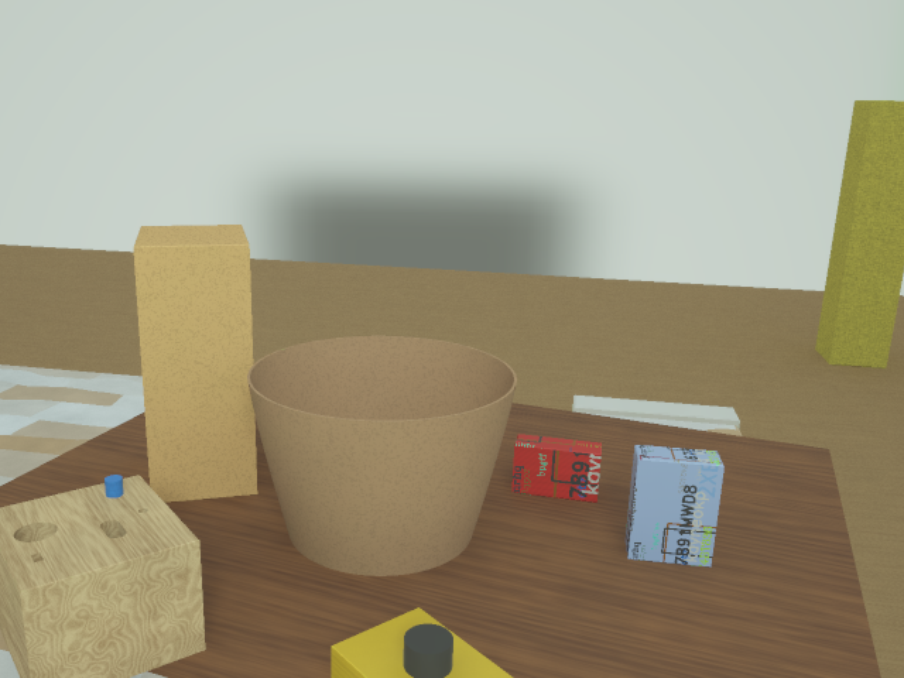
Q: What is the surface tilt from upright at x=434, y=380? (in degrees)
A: ~11 degrees
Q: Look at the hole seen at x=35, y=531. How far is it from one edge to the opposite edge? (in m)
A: ~0.020 metres
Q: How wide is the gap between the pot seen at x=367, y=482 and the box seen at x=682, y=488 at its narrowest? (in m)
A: ~0.081 metres
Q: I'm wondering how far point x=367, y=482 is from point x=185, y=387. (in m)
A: ~0.168 metres
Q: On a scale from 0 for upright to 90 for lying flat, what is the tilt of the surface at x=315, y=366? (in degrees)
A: ~10 degrees
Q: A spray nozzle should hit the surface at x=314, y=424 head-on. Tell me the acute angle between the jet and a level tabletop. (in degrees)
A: ~9 degrees
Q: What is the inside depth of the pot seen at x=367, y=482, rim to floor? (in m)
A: ~0.105 metres
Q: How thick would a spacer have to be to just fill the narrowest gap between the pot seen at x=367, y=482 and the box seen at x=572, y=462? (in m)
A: ~0.036 metres
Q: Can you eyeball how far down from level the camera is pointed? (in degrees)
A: ~16 degrees
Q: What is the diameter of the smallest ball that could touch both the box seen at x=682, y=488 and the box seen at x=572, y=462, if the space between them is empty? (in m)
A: ~0.054 metres
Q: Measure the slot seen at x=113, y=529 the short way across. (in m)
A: ~0.009 metres
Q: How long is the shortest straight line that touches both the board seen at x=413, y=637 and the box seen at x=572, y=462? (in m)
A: ~0.188 metres
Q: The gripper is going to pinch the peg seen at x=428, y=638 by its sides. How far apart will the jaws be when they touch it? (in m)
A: ~0.023 metres
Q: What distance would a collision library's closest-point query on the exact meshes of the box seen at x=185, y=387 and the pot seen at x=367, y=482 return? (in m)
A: ~0.015 metres
